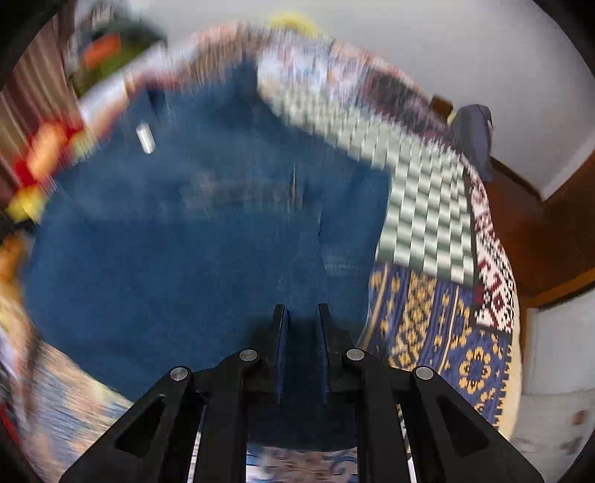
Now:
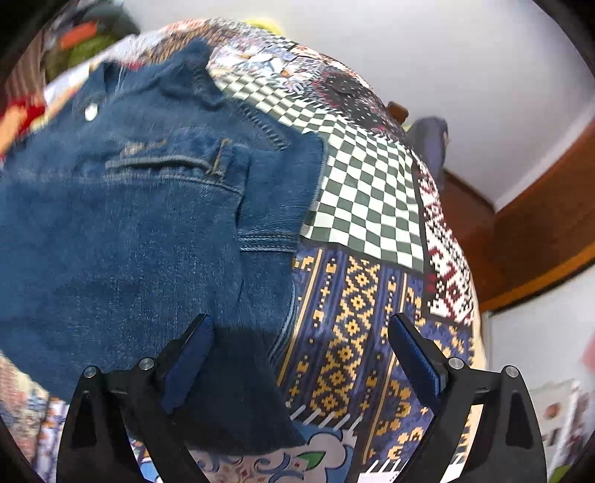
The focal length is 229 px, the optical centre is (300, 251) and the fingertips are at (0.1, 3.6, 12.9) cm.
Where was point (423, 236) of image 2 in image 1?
[474, 248]
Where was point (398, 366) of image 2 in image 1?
[446, 370]
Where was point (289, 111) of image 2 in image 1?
[346, 121]
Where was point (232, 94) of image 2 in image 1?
[287, 109]
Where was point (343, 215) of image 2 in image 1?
[404, 234]
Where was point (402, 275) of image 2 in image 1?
[455, 287]
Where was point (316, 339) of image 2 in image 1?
[381, 345]
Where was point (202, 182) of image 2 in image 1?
[283, 214]
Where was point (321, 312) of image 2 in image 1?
[387, 322]
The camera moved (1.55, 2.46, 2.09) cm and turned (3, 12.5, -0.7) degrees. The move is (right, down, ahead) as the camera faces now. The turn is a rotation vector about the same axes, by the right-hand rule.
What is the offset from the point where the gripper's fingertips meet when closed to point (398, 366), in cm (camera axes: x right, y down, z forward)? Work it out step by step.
Match in image 1: (446, 370)
Lens distortion: too large to triangulate
Estimated depth ≈ 13.7 cm
Right of the camera ≈ 7.0 cm
Down from the camera ≈ 8.2 cm
From the fingertips = (right, down, depth) − fingertips = (7.0, 8.2, 13.7) − (0.1, 3.6, 12.9) = (6.9, 4.6, 0.8) cm
If I closed now, would that point be between the fingertips? no
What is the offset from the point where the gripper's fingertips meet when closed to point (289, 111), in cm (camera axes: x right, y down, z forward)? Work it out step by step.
Match in image 1: (346, 121)
Lens distortion: too large to triangulate
Estimated depth ≈ 22.8 cm
Right of the camera ≈ -1.3 cm
Down from the camera ≈ -16.2 cm
From the fingertips = (right, down, depth) − fingertips = (-1.3, -16.2, 22.8) − (0.1, 3.6, 12.9) = (-1.4, -19.8, 9.9) cm
If I closed now, would that point be between the fingertips? no
